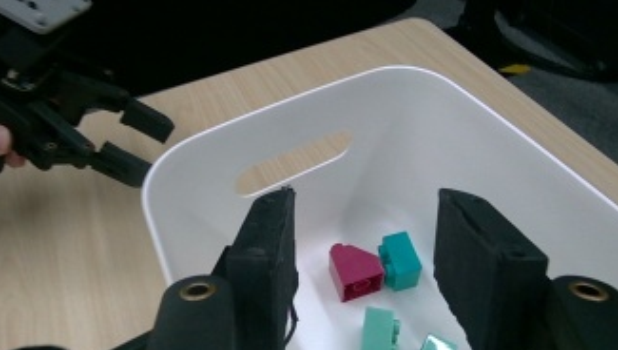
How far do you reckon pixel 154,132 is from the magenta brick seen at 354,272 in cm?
20.5 cm

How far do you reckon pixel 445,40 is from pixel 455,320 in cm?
38.1 cm

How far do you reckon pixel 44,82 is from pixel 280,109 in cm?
18.2 cm

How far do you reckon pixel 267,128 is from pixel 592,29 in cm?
156.4 cm

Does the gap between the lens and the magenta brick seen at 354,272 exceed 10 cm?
Yes

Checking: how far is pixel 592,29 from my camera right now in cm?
136.0 cm

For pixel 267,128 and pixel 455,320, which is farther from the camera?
Pixel 455,320

